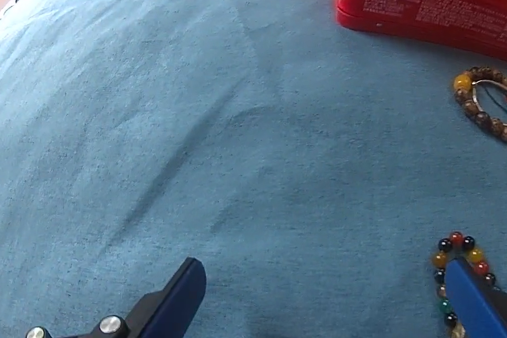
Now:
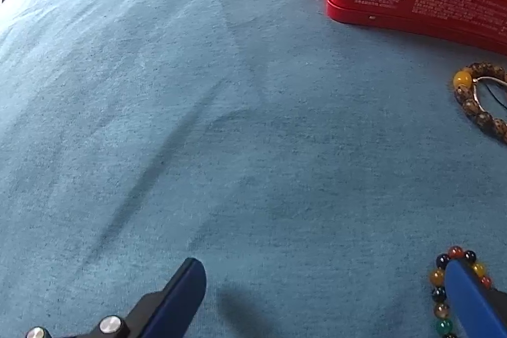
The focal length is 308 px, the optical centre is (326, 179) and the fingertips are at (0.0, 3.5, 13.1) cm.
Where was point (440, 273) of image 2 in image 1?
[442, 255]
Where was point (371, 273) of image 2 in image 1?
[378, 255]
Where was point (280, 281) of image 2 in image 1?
[295, 260]
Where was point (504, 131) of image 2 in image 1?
[501, 130]
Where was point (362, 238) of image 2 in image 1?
[370, 223]
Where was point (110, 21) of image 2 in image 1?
[130, 23]
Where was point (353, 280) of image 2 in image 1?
[362, 260]
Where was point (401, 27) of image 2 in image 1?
[406, 34]
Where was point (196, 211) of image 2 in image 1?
[217, 198]
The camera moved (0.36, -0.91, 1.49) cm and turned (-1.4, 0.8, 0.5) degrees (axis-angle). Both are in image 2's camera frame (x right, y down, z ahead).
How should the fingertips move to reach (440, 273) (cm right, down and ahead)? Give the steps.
In image 1: (442, 255)
Lens distortion: too large to triangulate
Depth by eye ≈ 13.3 cm
Right of the camera ≈ 5.4 cm
Down from the camera ≈ 4.4 cm
Offset = (right, down, depth) − fingertips = (5.4, 4.4, 13.3) − (0.0, 3.5, 13.1) = (5.4, 0.9, 0.2) cm
Between the fingers? no
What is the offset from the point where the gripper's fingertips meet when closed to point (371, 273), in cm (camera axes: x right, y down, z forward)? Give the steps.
In image 1: (378, 255)
Lens distortion: small
With the camera's turn undone = (378, 255) rotated by (1.4, -0.8, -0.5) degrees = (374, 246)
Parallax in y = 246 − 273 = -27 px
Pixels from centre = 246 − 179 = 67 px
Depth = (focal length × move down − pixels from centre × move ahead) / parallax = (308 × (-0.91) − 67 × 1.49) / (-27) = (-280.28 − 99.83) / (-27) = -380.11 / (-27) = 14.1 cm
Right of the camera ≈ 2.2 cm
Down from the camera ≈ 4.5 cm
Offset = (right, down, depth) − fingertips = (2.2, 4.5, 14.1) − (0.0, 3.5, 13.1) = (2.2, 1.0, 1.0) cm
Between the fingers? maybe
